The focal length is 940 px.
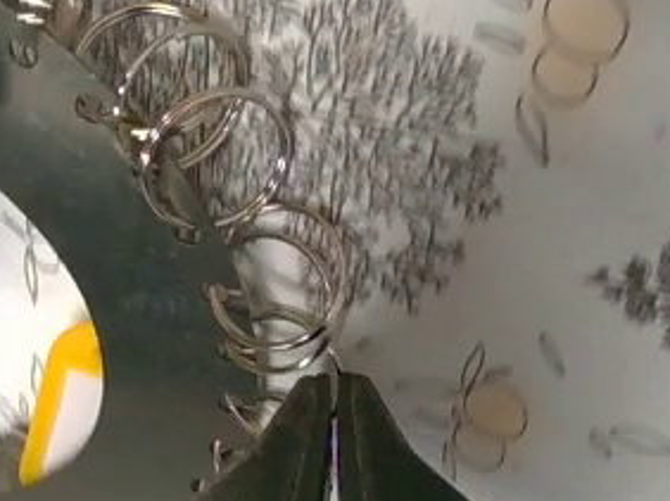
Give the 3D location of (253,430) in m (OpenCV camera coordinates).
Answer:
(-0.010, 0.022, 0.113)

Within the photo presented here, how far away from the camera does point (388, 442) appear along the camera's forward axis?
0.111m

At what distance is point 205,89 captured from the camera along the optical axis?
143 millimetres

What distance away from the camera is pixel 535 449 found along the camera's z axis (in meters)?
0.142

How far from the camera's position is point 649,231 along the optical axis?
0.122m

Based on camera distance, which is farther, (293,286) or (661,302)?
(293,286)

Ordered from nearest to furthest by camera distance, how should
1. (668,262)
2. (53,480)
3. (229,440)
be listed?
(668,262) < (229,440) < (53,480)

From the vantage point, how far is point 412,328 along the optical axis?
14.3 centimetres

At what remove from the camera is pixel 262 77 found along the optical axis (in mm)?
138

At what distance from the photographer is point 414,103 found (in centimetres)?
12.9

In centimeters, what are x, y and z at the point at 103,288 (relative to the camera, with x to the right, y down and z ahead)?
(-4.1, 0.7, 16.5)

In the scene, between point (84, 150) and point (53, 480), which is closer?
point (84, 150)

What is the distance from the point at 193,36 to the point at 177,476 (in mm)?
83

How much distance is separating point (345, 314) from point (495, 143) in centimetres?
3.8

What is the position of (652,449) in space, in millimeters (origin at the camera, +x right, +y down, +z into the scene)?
(46, 29, 133)

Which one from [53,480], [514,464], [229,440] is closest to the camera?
[514,464]

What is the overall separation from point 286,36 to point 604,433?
0.242ft

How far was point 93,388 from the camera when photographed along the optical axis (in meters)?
0.175

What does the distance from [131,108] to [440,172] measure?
5.2cm

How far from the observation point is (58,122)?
0.504 ft

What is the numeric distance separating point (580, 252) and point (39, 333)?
106mm

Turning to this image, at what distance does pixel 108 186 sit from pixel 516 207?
6.9 cm

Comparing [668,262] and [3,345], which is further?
[3,345]
